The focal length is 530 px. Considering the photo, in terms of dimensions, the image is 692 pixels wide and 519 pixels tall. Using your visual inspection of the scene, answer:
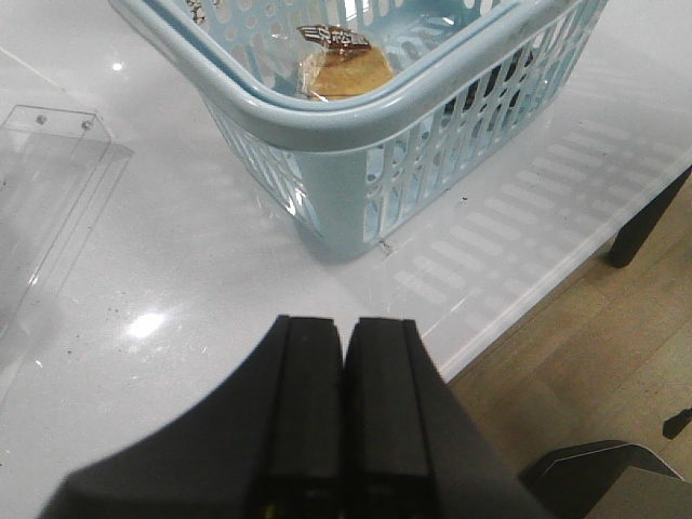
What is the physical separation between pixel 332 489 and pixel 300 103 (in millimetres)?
185

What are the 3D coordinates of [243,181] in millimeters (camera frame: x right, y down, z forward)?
(-87, -46, 447)

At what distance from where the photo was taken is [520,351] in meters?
1.20

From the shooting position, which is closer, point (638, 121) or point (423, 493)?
point (423, 493)

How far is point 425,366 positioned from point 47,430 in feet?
1.14

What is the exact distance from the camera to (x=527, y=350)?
120.3 cm

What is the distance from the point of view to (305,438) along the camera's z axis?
76 millimetres

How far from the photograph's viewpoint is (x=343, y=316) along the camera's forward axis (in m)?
0.38

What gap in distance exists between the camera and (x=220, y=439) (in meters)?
0.07

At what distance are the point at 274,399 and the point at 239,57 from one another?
0.38 metres

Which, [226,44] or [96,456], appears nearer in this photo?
[96,456]

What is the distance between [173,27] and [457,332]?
0.839 feet

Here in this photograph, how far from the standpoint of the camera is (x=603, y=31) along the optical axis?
1.660 ft

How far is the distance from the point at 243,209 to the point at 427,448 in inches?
14.74

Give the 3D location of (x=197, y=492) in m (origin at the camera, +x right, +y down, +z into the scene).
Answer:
(-0.017, 0.029, 0.061)

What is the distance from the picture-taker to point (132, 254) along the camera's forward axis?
1.369 ft

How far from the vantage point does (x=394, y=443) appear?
0.242 ft

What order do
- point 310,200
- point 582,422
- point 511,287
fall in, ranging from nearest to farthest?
point 310,200
point 511,287
point 582,422

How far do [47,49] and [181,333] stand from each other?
1.209ft

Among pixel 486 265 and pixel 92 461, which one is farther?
pixel 486 265

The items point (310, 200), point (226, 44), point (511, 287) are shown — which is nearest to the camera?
point (310, 200)

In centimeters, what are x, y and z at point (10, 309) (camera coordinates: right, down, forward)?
(-25.1, 5.5, 39.9)

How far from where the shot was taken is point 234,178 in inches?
17.68
